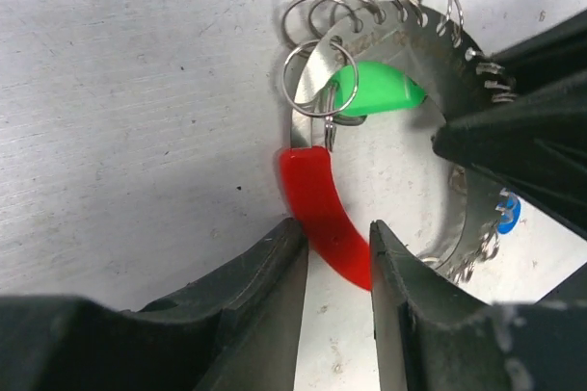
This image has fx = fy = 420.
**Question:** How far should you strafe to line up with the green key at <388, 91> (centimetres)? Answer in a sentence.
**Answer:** The TCP must translate sideways to align with the green key at <388, 91>, by 1.9 centimetres to the right.

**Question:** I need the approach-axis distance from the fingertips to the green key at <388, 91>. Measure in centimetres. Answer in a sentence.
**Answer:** The fingertips would come level with the green key at <388, 91> after a forward move of 3.8 centimetres.

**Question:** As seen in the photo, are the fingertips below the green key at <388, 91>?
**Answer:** Yes.

